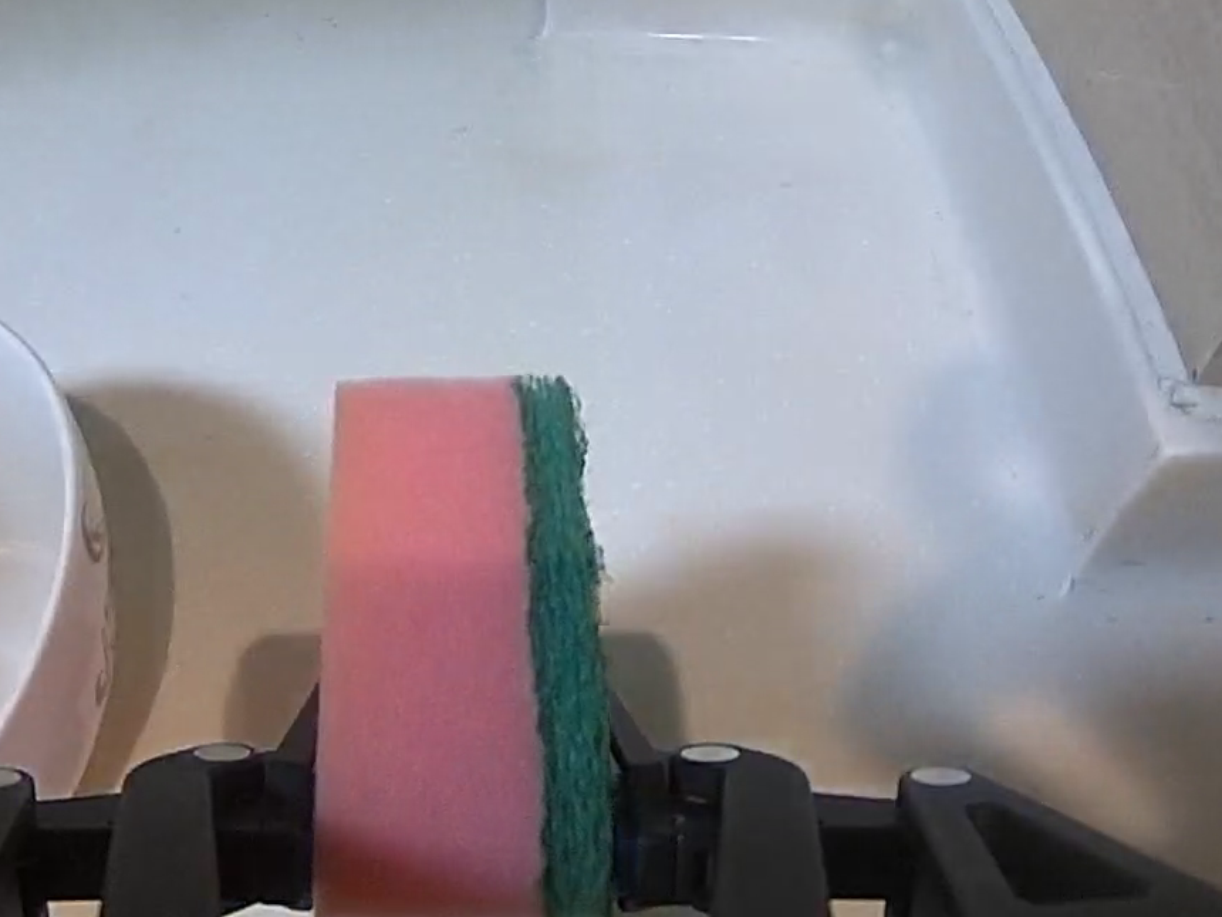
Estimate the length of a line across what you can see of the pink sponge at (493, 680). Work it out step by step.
Physical size ≈ 3.1 cm
Edges: (320, 680), (608, 680)
Size in the image = 608 − 320 = 288 px
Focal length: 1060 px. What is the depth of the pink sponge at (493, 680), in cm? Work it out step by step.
Depth = focal length × physical size ÷ size in the image = 1060 × 3.1 ÷ 288 = 11.4 cm
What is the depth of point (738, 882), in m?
0.072
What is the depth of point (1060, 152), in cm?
24.8
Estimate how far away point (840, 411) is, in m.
0.272
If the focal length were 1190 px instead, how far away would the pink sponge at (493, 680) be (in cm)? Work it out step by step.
Depth = focal length × physical size ÷ size in the image = 1190 × 3.1 ÷ 288 = 12.8 cm
